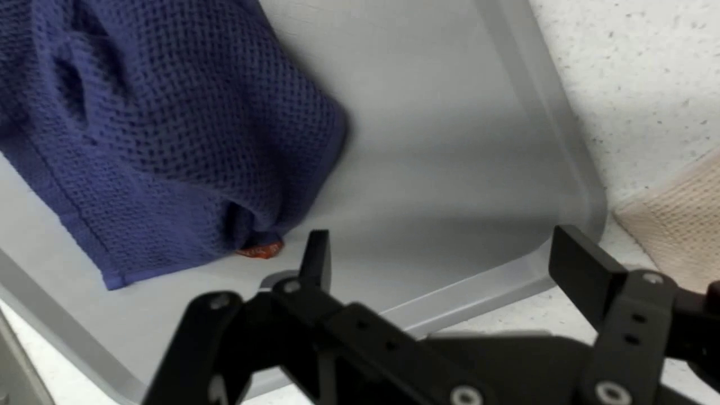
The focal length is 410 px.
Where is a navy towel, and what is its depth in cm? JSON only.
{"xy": [173, 134], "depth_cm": 17.5}
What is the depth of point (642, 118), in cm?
22.8
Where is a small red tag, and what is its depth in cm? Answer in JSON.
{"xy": [259, 252], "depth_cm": 28.4}
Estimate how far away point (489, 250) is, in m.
0.27
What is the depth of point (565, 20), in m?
0.21
